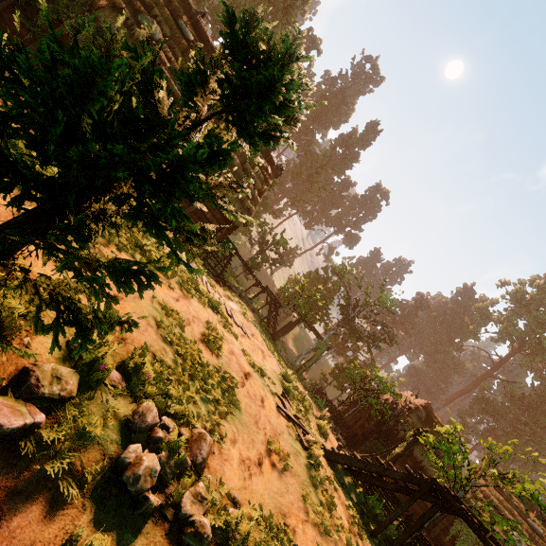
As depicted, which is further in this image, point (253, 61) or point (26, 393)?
point (26, 393)

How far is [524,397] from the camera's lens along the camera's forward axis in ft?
159

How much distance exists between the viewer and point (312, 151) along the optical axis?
52.6m

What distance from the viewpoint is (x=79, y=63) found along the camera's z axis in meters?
1.31

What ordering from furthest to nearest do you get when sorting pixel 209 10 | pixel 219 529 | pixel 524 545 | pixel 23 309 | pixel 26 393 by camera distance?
pixel 209 10 → pixel 524 545 → pixel 219 529 → pixel 23 309 → pixel 26 393

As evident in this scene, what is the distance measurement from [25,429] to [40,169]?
5.62m

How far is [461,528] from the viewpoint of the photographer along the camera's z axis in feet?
63.0

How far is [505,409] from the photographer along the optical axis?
48.6m

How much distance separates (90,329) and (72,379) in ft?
4.72

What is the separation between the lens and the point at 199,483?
3946 millimetres

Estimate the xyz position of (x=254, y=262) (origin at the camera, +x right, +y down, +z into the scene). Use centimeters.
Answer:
(-174, -96, 2780)

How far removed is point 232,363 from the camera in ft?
27.0

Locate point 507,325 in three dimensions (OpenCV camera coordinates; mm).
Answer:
(40435, 9128, 52080)

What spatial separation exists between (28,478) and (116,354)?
1920 mm

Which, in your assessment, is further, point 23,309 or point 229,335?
point 229,335

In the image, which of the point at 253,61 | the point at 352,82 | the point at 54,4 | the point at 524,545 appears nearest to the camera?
the point at 253,61

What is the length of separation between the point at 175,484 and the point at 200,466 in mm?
566

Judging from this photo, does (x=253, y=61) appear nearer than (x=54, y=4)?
Yes

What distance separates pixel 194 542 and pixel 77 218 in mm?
3682

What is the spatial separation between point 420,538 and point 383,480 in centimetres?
392

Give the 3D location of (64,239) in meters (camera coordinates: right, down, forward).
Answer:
(-1.21, -0.19, 1.77)

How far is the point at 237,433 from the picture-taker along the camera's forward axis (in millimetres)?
6076

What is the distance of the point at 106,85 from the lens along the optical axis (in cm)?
131
